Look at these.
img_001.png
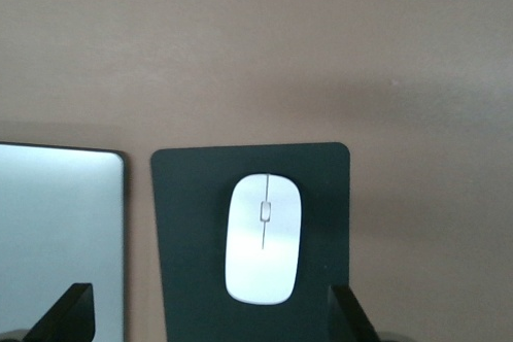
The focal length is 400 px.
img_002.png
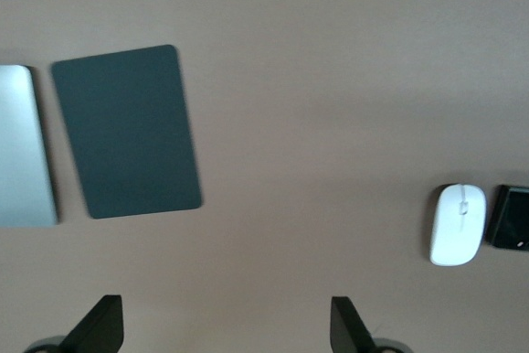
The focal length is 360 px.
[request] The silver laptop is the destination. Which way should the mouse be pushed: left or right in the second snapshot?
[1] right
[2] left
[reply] [2]
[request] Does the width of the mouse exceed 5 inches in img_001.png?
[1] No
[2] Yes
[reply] [1]
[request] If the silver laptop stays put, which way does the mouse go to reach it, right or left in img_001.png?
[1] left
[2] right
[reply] [1]
